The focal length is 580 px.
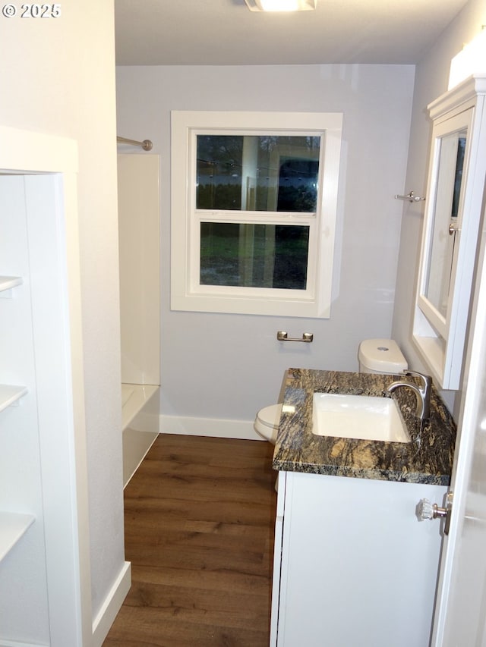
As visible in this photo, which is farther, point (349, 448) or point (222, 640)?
point (222, 640)

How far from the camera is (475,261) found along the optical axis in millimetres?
1589

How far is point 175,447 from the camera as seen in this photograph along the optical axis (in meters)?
3.76

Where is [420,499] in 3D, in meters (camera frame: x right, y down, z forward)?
(0.52, 0.51, 1.68)

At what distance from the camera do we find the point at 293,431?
1883 millimetres

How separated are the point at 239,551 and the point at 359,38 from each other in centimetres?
252

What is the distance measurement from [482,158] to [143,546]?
7.28ft

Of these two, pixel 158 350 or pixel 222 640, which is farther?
pixel 158 350

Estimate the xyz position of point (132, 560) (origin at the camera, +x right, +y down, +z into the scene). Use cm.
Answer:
(-50, 108, 263)

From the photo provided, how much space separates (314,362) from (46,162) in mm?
2479

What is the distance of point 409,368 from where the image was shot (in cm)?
290

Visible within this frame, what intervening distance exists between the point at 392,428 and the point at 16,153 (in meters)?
1.57

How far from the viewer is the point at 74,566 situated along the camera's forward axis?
6.19 feet

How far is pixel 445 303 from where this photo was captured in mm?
1792

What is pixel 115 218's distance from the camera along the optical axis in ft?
6.87

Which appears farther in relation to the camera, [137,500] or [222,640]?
[137,500]

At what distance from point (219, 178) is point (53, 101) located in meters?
2.12

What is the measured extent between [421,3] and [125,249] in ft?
7.19

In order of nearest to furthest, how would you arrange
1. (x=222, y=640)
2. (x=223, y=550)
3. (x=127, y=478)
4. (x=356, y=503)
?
(x=356, y=503) → (x=222, y=640) → (x=223, y=550) → (x=127, y=478)

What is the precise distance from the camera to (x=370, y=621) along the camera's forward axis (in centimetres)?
176

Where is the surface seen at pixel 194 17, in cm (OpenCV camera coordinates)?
(-21, -132, 249)

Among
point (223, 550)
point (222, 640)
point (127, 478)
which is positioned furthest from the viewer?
point (127, 478)

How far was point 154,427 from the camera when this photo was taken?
3.85 metres
